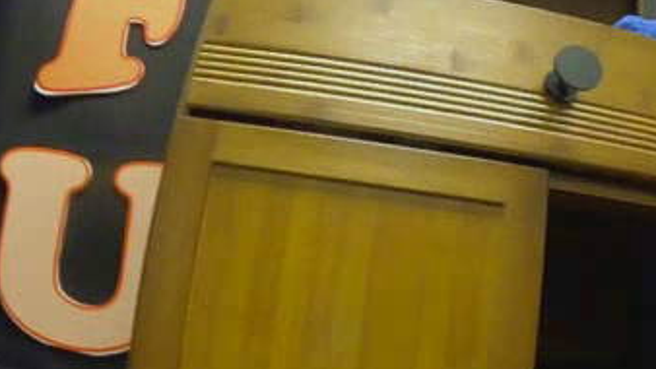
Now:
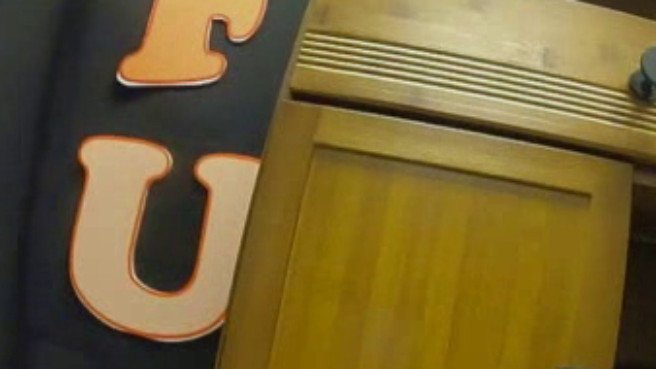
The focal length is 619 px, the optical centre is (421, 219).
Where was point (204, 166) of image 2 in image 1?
[124, 175]
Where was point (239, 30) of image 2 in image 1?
[157, 33]
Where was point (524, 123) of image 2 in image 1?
[433, 131]
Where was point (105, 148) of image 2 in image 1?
[26, 161]
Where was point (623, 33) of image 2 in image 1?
[539, 32]
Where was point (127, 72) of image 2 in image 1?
[45, 81]
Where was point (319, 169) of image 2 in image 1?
[218, 188]
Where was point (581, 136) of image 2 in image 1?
[492, 143]
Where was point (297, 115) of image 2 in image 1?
[195, 132]
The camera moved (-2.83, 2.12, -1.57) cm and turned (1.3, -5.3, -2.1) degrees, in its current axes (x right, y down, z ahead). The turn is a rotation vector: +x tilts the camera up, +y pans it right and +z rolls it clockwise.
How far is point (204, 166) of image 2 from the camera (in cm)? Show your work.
In image 1: (124, 175)
Lens distortion: too large to triangulate
Depth ~ 84.8 cm
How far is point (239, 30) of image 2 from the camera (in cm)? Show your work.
In image 1: (157, 33)
Lens distortion: too large to triangulate
Depth ~ 88.0 cm
